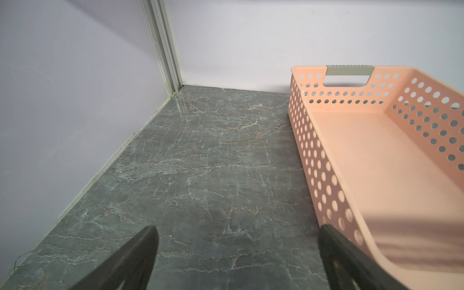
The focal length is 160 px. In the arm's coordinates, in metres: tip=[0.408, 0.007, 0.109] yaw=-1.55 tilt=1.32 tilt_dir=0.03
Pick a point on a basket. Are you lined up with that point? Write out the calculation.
Basket: pixel (379, 135)
Going straight down, the gripper lands at: (236, 279)
Gap right in the image ≈ 0.249 m
Gap up in the image ≈ 0.180 m
Image right, in the arm's axes = (cos(yaw), sin(yaw)) = (cos(-1.55), sin(-1.55)) = (0.021, -1.000)
Image up, in the arm's axes = (-sin(yaw), cos(yaw)) = (1.000, 0.021)
Move = gap right × image right + gap up × image up = 0.249 × (0.021, -1.000) + 0.180 × (1.000, 0.021) = (0.185, -0.245) m
Target = tip + move = (0.408, 0.007) + (0.185, -0.245) = (0.593, -0.238) m
Length of the move = √(0.185² + (-0.245)²) = 0.307 m
Lined up (within 0.02 m)? 0.307 ≥ 0.02, so no
